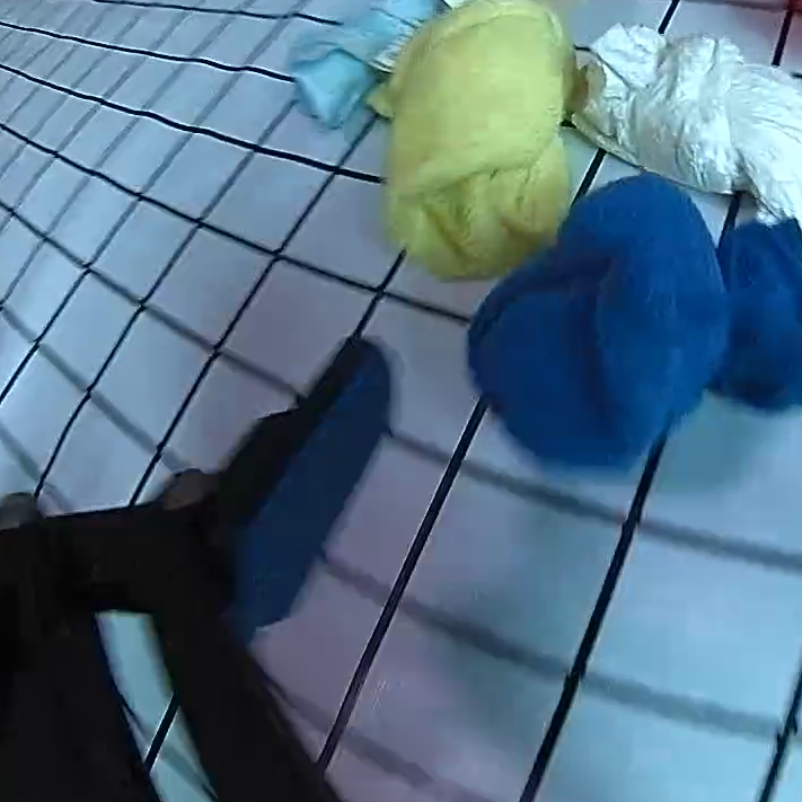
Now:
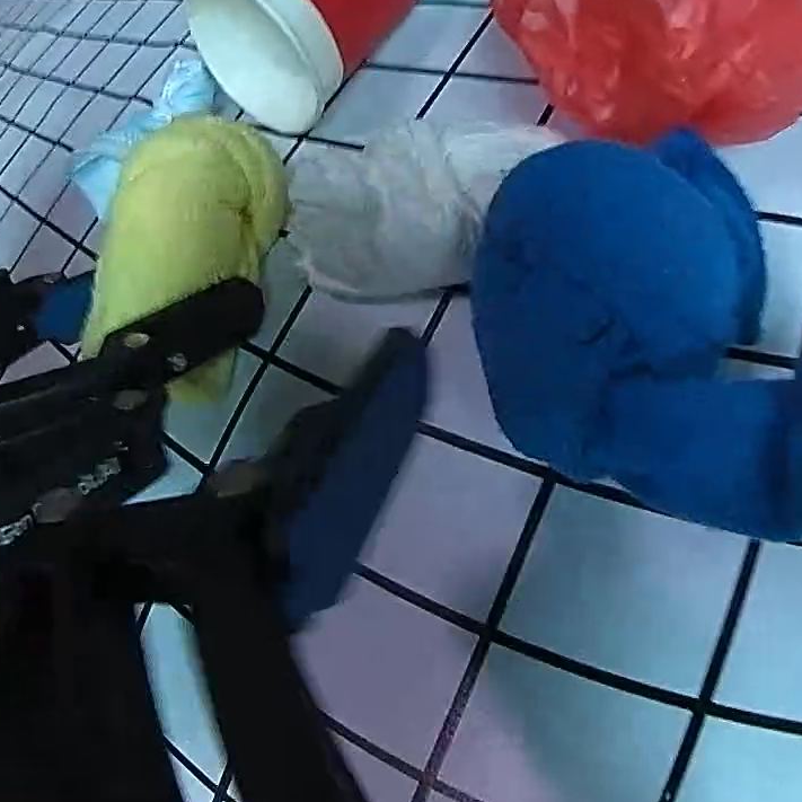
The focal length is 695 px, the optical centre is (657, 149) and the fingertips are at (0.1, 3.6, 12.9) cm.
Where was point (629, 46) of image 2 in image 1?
out of view
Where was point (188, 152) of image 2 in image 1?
[521, 15]
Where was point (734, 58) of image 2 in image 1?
out of view
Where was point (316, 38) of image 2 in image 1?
out of view
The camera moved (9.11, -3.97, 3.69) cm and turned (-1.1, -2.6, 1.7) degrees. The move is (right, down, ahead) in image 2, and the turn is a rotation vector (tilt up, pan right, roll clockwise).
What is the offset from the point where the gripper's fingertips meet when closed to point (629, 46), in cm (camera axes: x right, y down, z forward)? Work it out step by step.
Match in image 1: out of view, so can't triangulate
Depth ~ 15.6 cm
Right of the camera = (x - centre x) * depth / focal length = (629 - 657) * 15.6 / 695 = -0.6 cm
Down from the camera = (y - centre y) * depth / focal length = (46 - 149) * 15.6 / 695 = -2.3 cm
Offset = (right, down, depth) - fingertips = (-0.6, -2.3, 15.6) - (0.1, 3.6, 12.9) = (-0.7, -5.9, 2.7) cm
If I closed now, would that point be between the fingertips? no
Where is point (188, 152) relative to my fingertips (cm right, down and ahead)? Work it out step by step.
Match in image 1: (521, 15)
Lens distortion: too large to triangulate
Depth ~ 15.2 cm
Right of the camera ~ -12.3 cm
Down from the camera ~ 0.1 cm
Offset = (right, down, depth) - fingertips = (-12.3, 0.1, 15.2) - (0.1, 3.6, 12.9) = (-12.4, -3.5, 2.3) cm
If I closed now, would that point be between the fingertips? no
